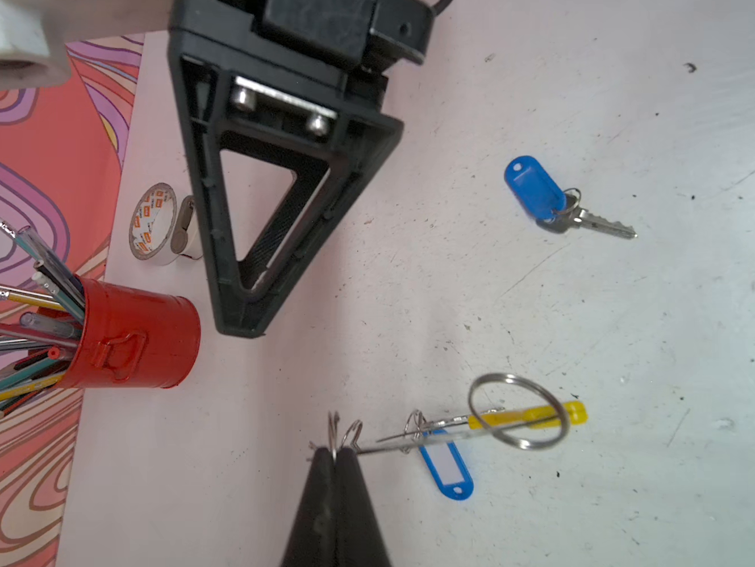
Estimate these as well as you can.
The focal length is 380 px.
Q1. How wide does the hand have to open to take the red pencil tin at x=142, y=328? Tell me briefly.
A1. I'd put it at 10.9 cm.

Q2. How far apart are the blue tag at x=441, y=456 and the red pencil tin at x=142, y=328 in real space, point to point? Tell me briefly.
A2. Estimated: 26.9 cm.

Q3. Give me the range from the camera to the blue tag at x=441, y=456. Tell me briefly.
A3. Estimated at 25.1 cm.

